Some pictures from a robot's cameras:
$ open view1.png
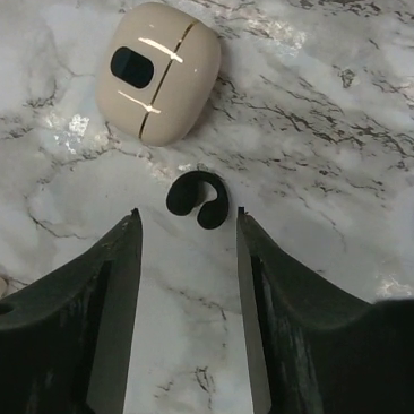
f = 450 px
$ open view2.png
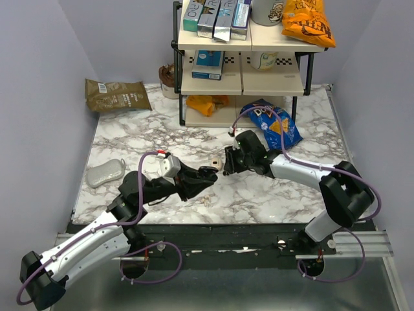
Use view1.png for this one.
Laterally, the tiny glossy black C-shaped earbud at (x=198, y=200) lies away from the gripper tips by 3 mm to the right.
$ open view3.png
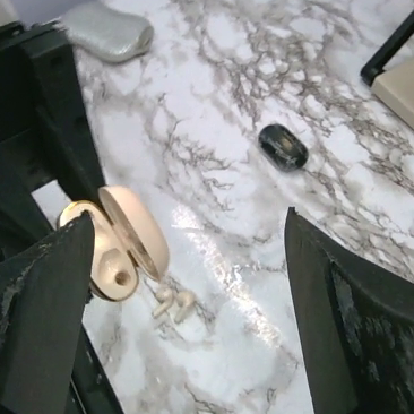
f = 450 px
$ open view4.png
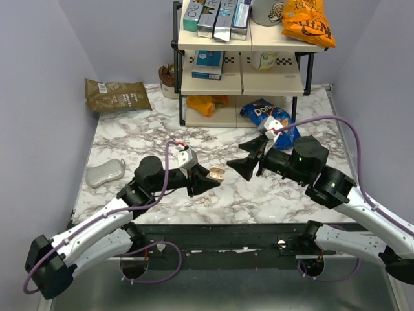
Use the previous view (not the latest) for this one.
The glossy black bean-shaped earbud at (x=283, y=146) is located 379 mm from the end effector's fingertips.
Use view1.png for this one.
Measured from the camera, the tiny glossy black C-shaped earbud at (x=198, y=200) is 196 mm away.
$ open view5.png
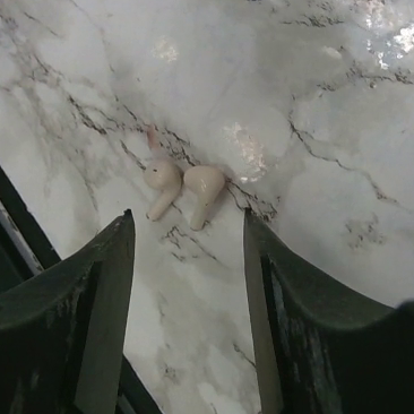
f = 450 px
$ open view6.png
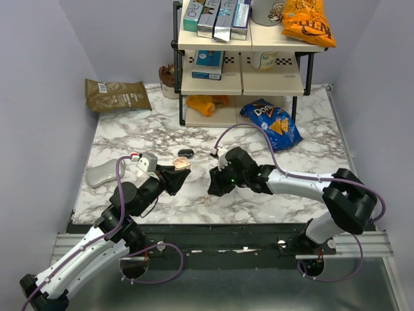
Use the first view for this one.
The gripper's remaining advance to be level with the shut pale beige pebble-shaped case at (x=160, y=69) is 55 mm.
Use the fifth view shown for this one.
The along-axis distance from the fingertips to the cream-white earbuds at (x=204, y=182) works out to 41 mm.
